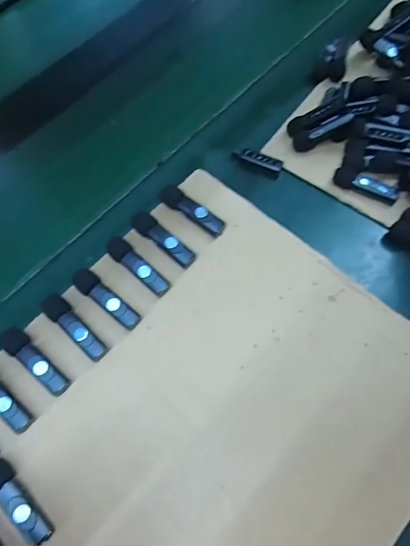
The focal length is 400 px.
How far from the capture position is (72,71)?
50.7 centimetres

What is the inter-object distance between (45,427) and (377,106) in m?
0.431

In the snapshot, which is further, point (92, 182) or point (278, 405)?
point (92, 182)

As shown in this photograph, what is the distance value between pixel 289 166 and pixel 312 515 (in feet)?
1.038

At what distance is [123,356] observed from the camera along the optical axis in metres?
0.311

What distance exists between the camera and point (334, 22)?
19.86 inches

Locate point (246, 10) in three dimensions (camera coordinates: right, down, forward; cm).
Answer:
(5.5, -35.3, 53.3)

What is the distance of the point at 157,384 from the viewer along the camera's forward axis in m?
0.304

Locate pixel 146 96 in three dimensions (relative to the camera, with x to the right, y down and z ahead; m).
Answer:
(-0.073, -0.220, 0.493)

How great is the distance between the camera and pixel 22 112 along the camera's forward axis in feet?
1.598

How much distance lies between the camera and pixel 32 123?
486mm

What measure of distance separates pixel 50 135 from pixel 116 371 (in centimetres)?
31.7

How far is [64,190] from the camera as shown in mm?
440

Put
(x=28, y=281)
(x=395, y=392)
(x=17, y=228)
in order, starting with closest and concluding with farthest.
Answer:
(x=395, y=392) < (x=28, y=281) < (x=17, y=228)

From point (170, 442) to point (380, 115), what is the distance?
383 mm

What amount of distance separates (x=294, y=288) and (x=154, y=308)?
0.116 meters

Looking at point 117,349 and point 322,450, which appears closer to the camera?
point 322,450

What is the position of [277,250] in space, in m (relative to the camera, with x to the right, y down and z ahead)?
(0.062, -0.020, 0.339)

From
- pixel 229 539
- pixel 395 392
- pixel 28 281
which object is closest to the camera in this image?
pixel 229 539

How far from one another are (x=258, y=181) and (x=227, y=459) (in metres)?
0.273

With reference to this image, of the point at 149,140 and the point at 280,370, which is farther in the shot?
the point at 149,140

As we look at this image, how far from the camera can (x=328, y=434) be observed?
0.283m

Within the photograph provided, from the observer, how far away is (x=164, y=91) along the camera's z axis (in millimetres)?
494
